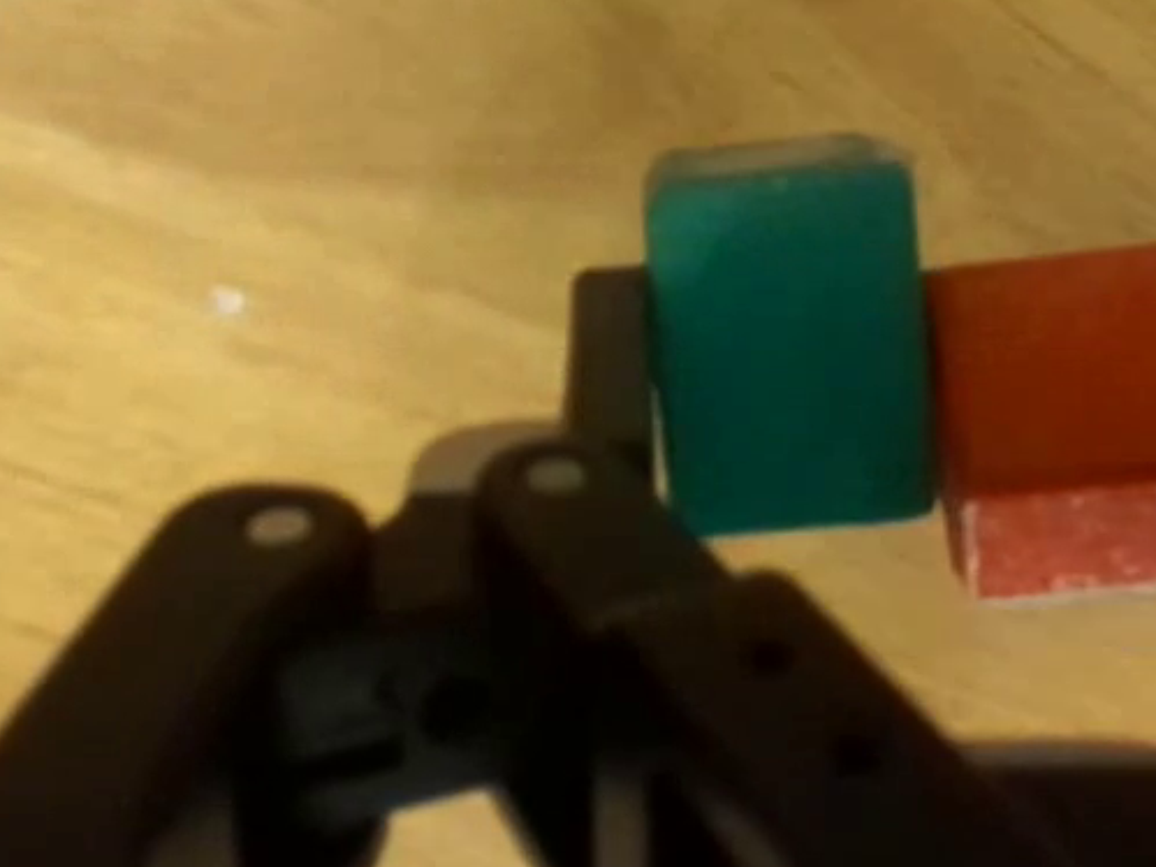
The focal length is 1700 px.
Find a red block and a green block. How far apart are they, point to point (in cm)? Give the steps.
Red block: at (1133, 402), depth ≈ 15.0 cm
Green block: at (784, 258), depth ≈ 15.8 cm
Gap across the image ≈ 3.3 cm
Depth gap = 15.8 - 15.0 = 0.8 cm
Straight-line distance = sqrt(gap across the image^2 + depth gap^2) = sqrt(3.3^2 + 0.8^2) = 3.4 cm
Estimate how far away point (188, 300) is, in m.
0.22
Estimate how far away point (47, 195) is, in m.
0.21
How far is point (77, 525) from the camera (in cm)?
23.1
